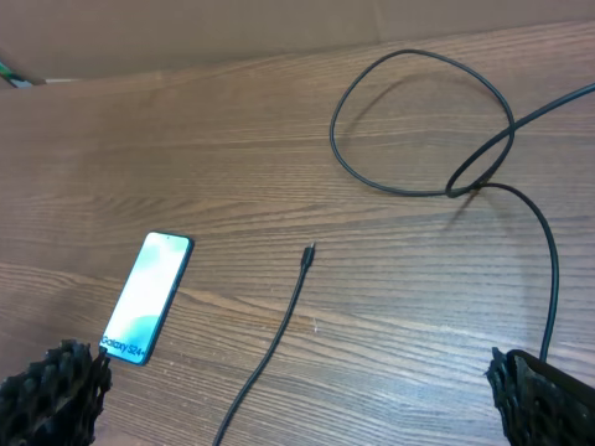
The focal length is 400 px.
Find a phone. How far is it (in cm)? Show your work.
Position in the image: (136, 321)
Endpoints: (121, 358), (174, 234)
Size in pixels = sqrt((174 - 121)^2 + (358 - 234)^2) = 135 px
Real size: about 15.7 cm
Distance = focal length * real size / size in pixels = 400 * 15.7 / 135 = 46.5 cm
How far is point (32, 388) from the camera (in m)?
0.071
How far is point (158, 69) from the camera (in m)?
0.717
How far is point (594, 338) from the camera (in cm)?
32.6
